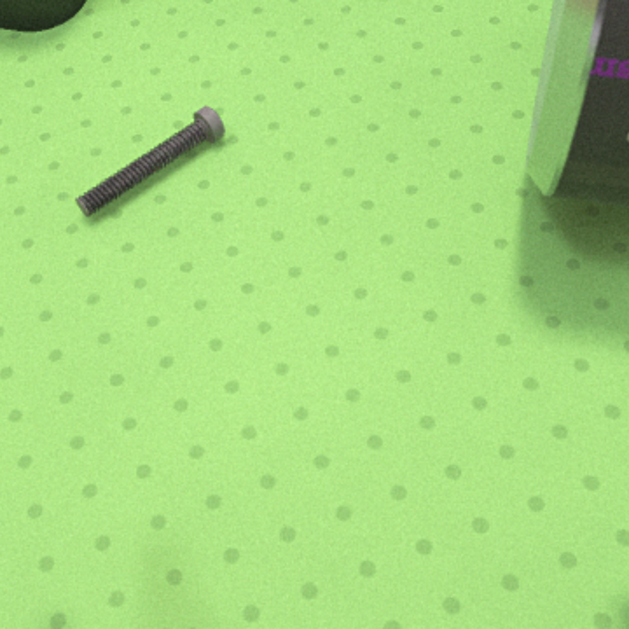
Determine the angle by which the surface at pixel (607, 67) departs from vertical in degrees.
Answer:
14°
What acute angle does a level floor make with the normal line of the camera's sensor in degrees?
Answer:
57°
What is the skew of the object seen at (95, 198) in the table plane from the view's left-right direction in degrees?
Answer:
41°
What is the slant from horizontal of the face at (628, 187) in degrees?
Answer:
69°
